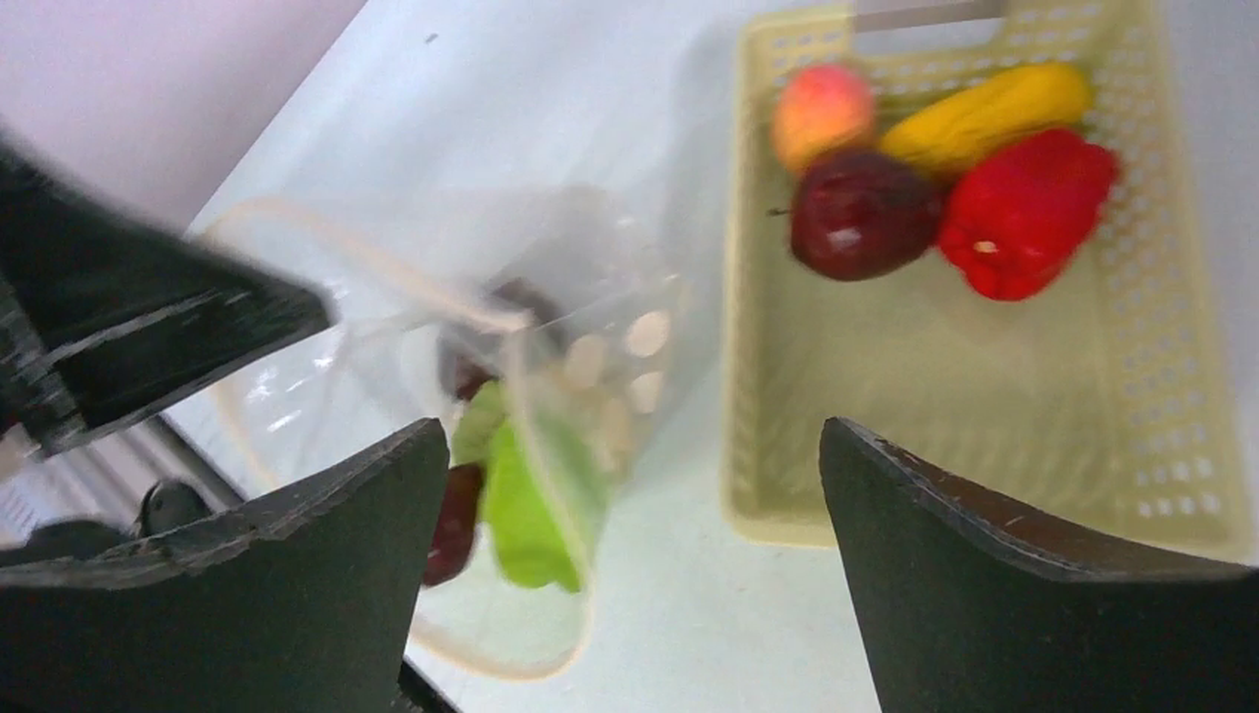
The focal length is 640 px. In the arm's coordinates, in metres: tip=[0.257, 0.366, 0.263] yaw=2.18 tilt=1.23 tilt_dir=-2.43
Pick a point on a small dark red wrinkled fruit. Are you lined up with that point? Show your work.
Small dark red wrinkled fruit: pixel (867, 211)
Spot straight below the gripper: (725, 505)
Error right in the picture ~ 0.079 m
Error up in the picture ~ 0.152 m
Picture right, in the arm's axes = (cos(yaw), sin(yaw)) = (cos(2.18), sin(2.18)) = (-0.572, 0.820)
Picture up, in the arm's axes = (-sin(yaw), cos(yaw)) = (-0.820, -0.572)
Move = error right * picture right + error up * picture up = 0.079 * (-0.572, 0.820) + 0.152 * (-0.820, -0.572) = (-0.170, -0.022) m
Target = tip + move = (0.257, 0.366) + (-0.170, -0.022) = (0.087, 0.344) m
Length of the move = sqrt((-0.170)**2 + (-0.022)**2) = 0.171 m
Lined up (within 0.02 m)? 0.171 >= 0.02, so no
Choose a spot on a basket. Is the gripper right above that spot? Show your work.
Basket: pixel (1056, 394)
Spot straight below the gripper: (725, 505)
Error right in the picture ~ 0.174 m
Error up in the picture ~ 0.064 m
Picture right, in the arm's axes = (cos(yaw), sin(yaw)) = (cos(2.18), sin(2.18)) = (-0.572, 0.820)
Picture up, in the arm's axes = (-sin(yaw), cos(yaw)) = (-0.820, -0.572)
Move = error right * picture right + error up * picture up = 0.174 * (-0.572, 0.820) + 0.064 * (-0.820, -0.572) = (-0.152, 0.106) m
Target = tip + move = (0.257, 0.366) + (-0.152, 0.106) = (0.105, 0.472) m
Length of the move = sqrt((-0.152)**2 + 0.106**2) = 0.185 m
Lined up (within 0.02 m)? 0.185 >= 0.02, so no
